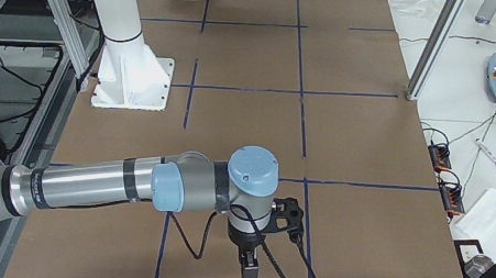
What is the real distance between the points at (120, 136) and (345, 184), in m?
0.739
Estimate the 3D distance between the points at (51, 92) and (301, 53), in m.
1.674
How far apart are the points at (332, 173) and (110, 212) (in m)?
0.678
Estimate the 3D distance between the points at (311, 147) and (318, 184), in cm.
14.4
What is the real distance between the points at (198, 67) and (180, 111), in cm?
24.3
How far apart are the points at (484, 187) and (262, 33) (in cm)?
101.1
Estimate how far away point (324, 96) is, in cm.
145.4
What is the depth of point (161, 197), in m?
0.608
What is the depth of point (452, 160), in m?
1.412
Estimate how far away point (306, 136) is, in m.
1.341
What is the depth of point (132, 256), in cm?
109.3
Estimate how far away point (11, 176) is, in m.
0.714
